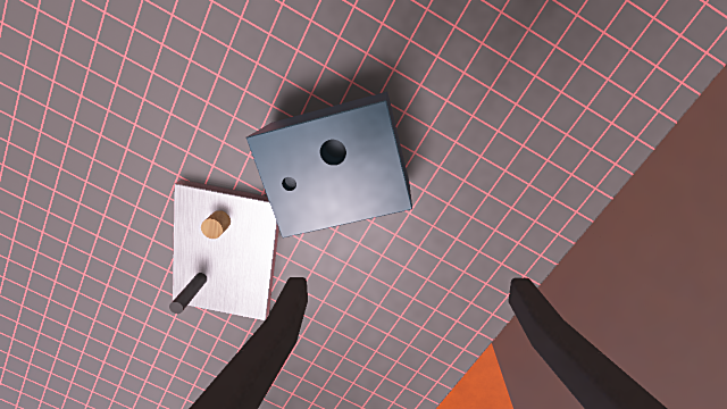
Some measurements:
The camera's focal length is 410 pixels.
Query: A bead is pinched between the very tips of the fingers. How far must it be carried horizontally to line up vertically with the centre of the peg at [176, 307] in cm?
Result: 14.3 centimetres.
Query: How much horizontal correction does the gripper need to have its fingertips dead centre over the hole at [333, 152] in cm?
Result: 4.1 centimetres.
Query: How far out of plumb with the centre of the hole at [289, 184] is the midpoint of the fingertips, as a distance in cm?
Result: 5.6 centimetres.
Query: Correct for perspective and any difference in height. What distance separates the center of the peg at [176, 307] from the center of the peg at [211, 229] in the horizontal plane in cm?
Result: 4.5 centimetres.
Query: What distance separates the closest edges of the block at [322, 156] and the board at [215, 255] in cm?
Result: 0.9 centimetres.
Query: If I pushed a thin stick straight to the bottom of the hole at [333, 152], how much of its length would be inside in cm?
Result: 1.6 centimetres.
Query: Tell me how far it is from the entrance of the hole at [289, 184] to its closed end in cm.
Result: 0.6 centimetres.
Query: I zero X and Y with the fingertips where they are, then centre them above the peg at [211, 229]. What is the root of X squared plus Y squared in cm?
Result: 11.2 centimetres.
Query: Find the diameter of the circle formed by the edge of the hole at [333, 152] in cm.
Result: 1.3 centimetres.
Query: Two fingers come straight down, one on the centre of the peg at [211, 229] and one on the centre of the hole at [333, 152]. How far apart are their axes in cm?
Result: 9.1 centimetres.
